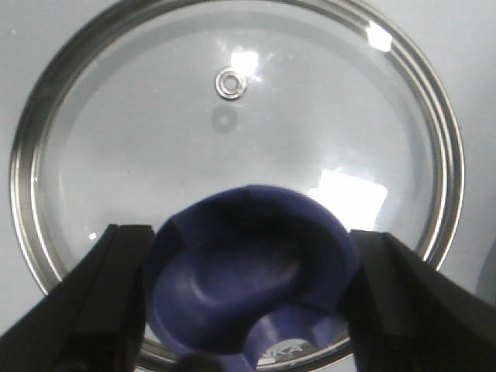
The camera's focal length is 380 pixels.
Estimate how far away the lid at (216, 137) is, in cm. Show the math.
True size ~ 16.9 cm
Edges: (13, 151), (455, 122)
Size in pixels = sqrt((455 - 13)**2 + (151 - 122)**2) = 443 px
Depth = focal length * true size / size in pixels = 380 * 16.9 / 443 = 14.5 cm
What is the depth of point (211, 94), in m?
0.145
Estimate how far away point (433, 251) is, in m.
0.165
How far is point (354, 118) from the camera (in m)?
0.152
